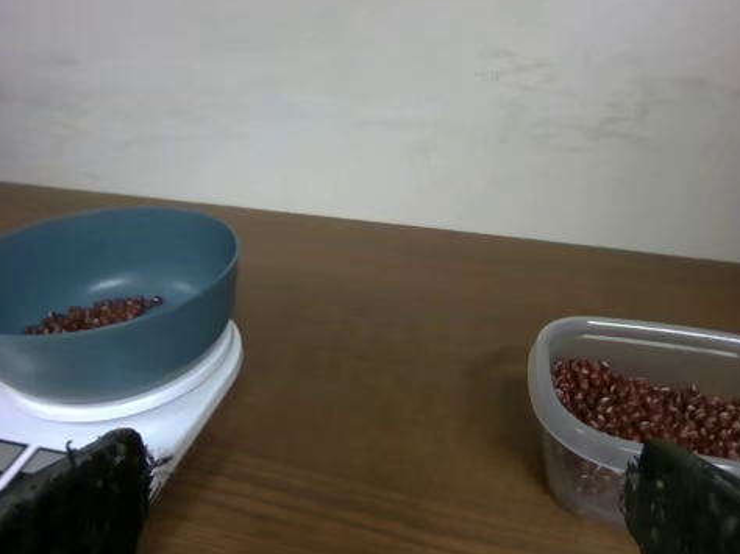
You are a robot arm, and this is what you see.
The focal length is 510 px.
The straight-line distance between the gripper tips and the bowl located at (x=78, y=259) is 37 centimetres.
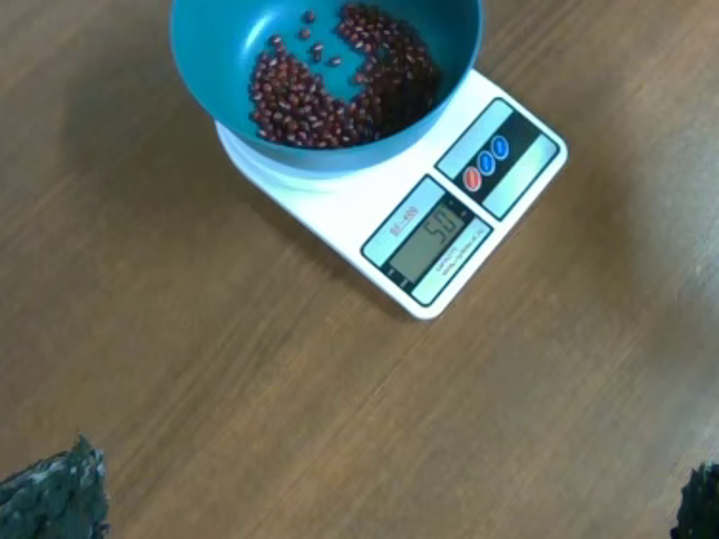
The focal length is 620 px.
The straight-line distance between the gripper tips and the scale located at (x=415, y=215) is 30 centimetres.
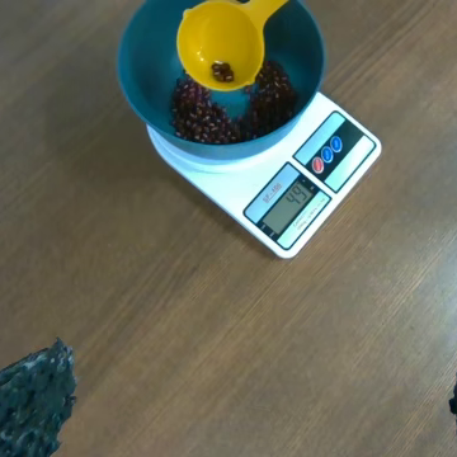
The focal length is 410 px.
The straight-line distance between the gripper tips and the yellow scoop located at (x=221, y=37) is 29 centimetres.
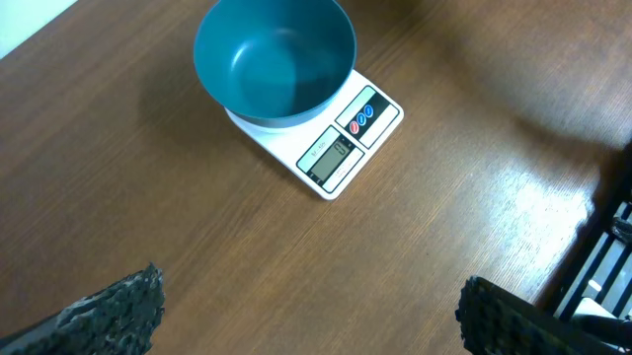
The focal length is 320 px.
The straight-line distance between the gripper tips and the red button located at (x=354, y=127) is 32 centimetres.
